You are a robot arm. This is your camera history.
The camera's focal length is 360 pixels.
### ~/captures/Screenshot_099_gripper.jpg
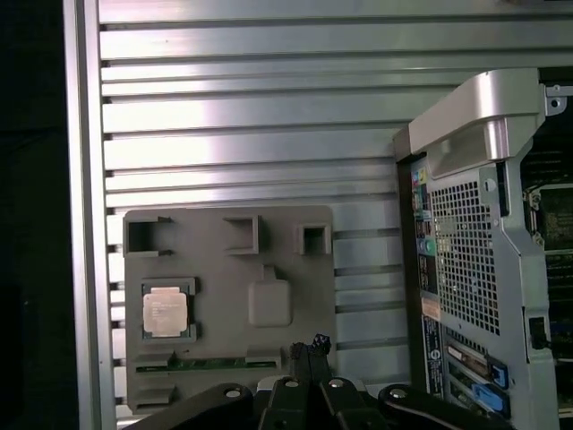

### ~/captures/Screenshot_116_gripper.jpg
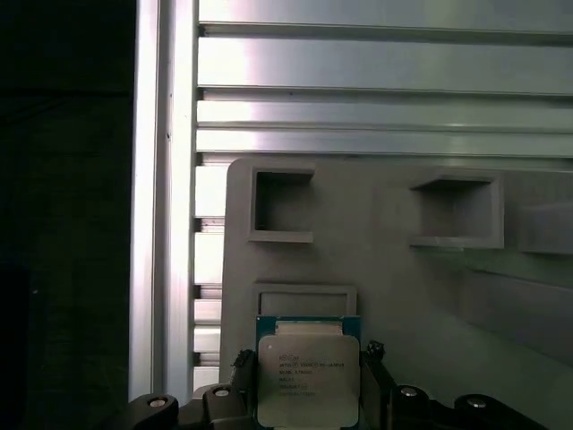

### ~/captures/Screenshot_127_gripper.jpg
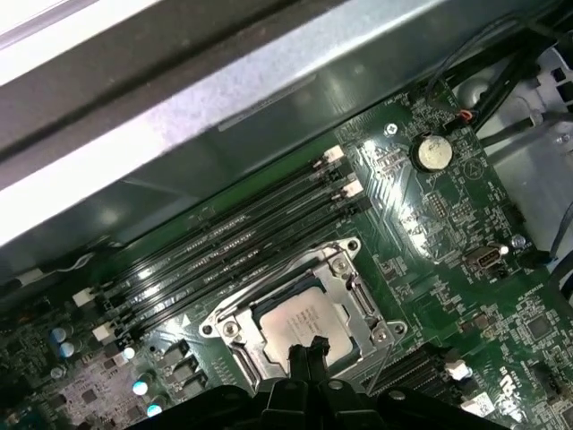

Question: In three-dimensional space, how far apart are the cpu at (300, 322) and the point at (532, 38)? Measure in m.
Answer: 0.219

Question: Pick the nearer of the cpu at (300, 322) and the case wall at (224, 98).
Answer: case wall

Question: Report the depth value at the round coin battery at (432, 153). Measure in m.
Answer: 0.201

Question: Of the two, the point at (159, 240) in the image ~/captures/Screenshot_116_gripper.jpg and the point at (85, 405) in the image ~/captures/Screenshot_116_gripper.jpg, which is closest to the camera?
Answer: point at (159, 240) in the image ~/captures/Screenshot_116_gripper.jpg

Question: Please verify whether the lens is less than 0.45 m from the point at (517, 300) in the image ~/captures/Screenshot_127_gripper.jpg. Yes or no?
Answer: Yes.

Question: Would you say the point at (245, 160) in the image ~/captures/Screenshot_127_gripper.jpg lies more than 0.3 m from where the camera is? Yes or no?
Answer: No.

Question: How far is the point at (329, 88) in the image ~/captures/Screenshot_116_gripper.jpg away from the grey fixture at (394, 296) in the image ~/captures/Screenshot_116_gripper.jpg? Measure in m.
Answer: 0.132

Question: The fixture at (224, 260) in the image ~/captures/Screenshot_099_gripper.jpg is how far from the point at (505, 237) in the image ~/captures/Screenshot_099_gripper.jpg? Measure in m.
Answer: 0.253

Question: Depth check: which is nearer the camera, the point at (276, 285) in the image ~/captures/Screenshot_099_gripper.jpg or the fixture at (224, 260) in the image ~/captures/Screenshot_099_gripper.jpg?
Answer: point at (276, 285) in the image ~/captures/Screenshot_099_gripper.jpg

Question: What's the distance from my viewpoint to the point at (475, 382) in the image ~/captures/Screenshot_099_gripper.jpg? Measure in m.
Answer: 0.301

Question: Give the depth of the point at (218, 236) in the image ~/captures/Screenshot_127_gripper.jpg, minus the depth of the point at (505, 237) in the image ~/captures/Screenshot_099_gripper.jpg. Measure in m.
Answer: -0.033

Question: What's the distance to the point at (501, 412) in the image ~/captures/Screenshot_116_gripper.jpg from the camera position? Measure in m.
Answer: 0.102

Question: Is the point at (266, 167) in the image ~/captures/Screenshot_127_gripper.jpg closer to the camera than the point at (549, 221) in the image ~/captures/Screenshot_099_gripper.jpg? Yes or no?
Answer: Yes.

